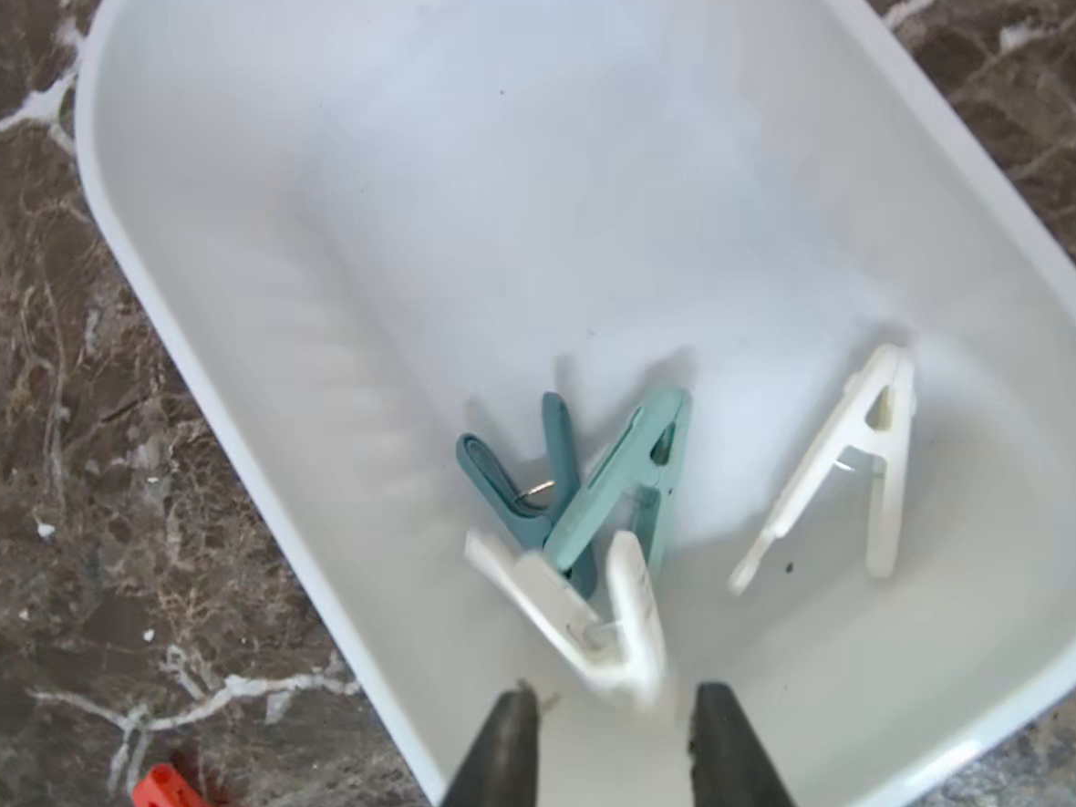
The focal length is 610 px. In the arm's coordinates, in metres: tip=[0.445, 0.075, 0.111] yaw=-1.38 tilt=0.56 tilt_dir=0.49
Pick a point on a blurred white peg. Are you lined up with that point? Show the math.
Blurred white peg: at (586, 623)
Going straight down, the gripper lands at: (670, 573)
Offset right in the picture: about -0.021 m
Offset up in the picture: about -0.010 m
Picture right, in the arm's axes = (cos(yaw), sin(yaw)) = (cos(-1.38), sin(-1.38)) = (0.190, -0.982)
Picture up, in the arm's axes = (-sin(yaw), cos(yaw)) = (0.982, 0.190)
Move = offset right * picture right + offset up * picture up = -0.021 * (0.190, -0.982) + (-0.010) * (0.982, 0.190) = (-0.014, 0.019) m
Target = tip + move = (0.445, 0.075) + (-0.014, 0.019) = (0.431, 0.094) m
Length of the move = sqrt((-0.014)^2 + 0.019^2) = 0.024 m
Lined up (within 0.02 m)? 0.024 >= 0.02, so no
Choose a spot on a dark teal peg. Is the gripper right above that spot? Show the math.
Dark teal peg: at (507, 482)
Going straight down, the gripper lands at: (670, 573)
Offset right in the picture: about -0.049 m
Offset up in the picture: about 0.026 m
Picture right, in the arm's axes = (cos(yaw), sin(yaw)) = (cos(-1.38), sin(-1.38)) = (0.190, -0.982)
Picture up, in the arm's axes = (-sin(yaw), cos(yaw)) = (0.982, 0.190)
Move = offset right * picture right + offset up * picture up = -0.049 * (0.190, -0.982) + 0.026 * (0.982, 0.190) = (0.016, 0.053) m
Target = tip + move = (0.445, 0.075) + (0.016, 0.053) = (0.461, 0.128) m
Length of the move = sqrt(0.016^2 + 0.053^2) = 0.055 m
Lined up (within 0.02 m)? 0.055 >= 0.02, so no
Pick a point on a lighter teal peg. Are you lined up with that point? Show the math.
Lighter teal peg: at (626, 482)
Going straight down, the gripper lands at: (670, 573)
Offset right in the picture: about -0.012 m
Offset up in the picture: about 0.026 m
Picture right, in the arm's axes = (cos(yaw), sin(yaw)) = (cos(-1.38), sin(-1.38)) = (0.190, -0.982)
Picture up, in the arm's axes = (-sin(yaw), cos(yaw)) = (0.982, 0.190)
Move = offset right * picture right + offset up * picture up = -0.012 * (0.190, -0.982) + 0.026 * (0.982, 0.190) = (0.023, 0.017) m
Target = tip + move = (0.445, 0.075) + (0.023, 0.017) = (0.468, 0.092) m
Length of the move = sqrt(0.023^2 + 0.017^2) = 0.029 m
Lined up (within 0.02 m)? 0.029 >= 0.02, so no
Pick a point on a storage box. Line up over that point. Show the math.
Storage box: at (136, 231)
Going straight down, the gripper lands at: (670, 573)
Offset right in the picture: about -0.125 m
Offset up in the picture: about 0.086 m
Picture right, in the arm's axes = (cos(yaw), sin(yaw)) = (cos(-1.38), sin(-1.38)) = (0.190, -0.982)
Picture up, in the arm's axes = (-sin(yaw), cos(yaw)) = (0.982, 0.190)
Move = offset right * picture right + offset up * picture up = -0.125 * (0.190, -0.982) + 0.086 * (0.982, 0.190) = (0.061, 0.139) m
Target = tip + move = (0.445, 0.075) + (0.061, 0.139) = (0.506, 0.214) m
Length of the move = sqrt(0.061^2 + 0.139^2) = 0.152 m
Lined up to begin with (within 0.02 m)? 0.152 >= 0.02, so no
